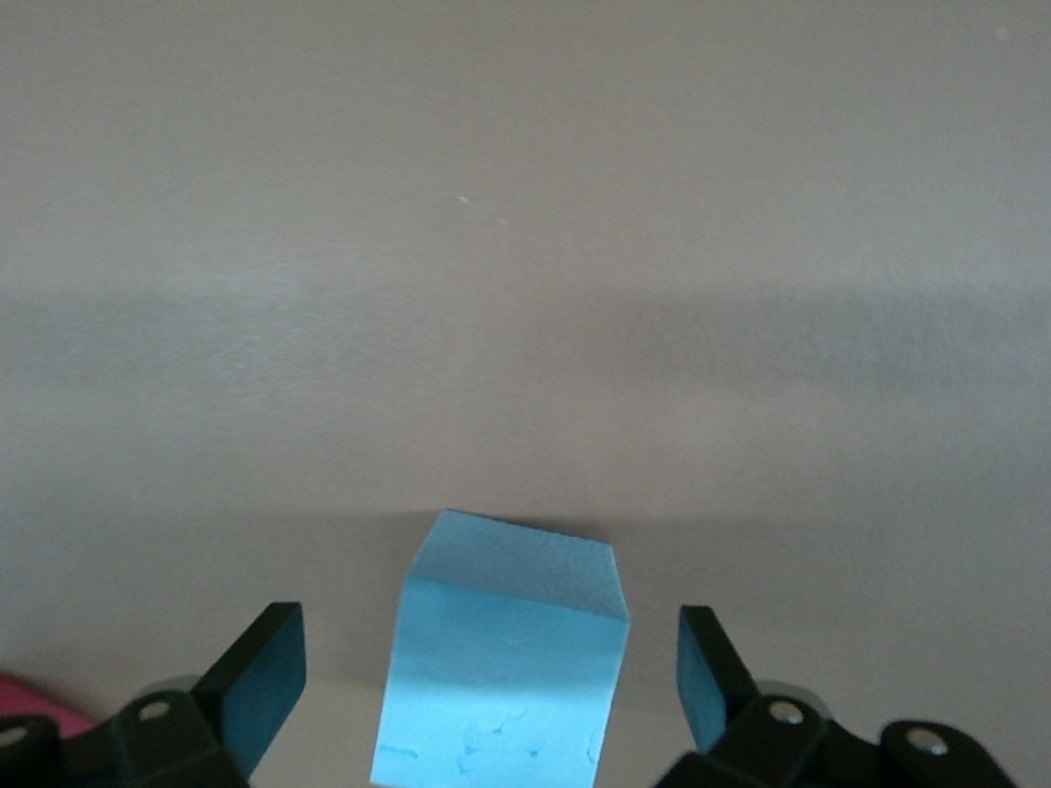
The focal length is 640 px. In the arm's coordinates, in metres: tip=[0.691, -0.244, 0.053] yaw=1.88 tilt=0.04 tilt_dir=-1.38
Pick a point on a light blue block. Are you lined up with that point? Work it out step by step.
Light blue block: pixel (513, 616)
Where the gripper would land: (490, 641)
Gap right in the picture ≈ 0.007 m
Gap up in the picture ≈ 0.007 m
Picture right, in the arm's axes = (cos(yaw), sin(yaw)) = (cos(1.88), sin(1.88)) = (-0.304, 0.953)
Picture up, in the arm's axes = (-sin(yaw), cos(yaw)) = (-0.953, -0.304)
Move = gap right × picture right + gap up × picture up = 0.007 × (-0.304, 0.953) + 0.007 × (-0.953, -0.304) = (-0.009, 0.005) m
New position = tip + move = (0.691, -0.244) + (-0.009, 0.005) = (0.682, -0.239) m
Distance to move = √((-0.009)² + 0.005²) = 0.010 m
Lined up (within 0.02 m)? 0.010 < 0.02, so yes
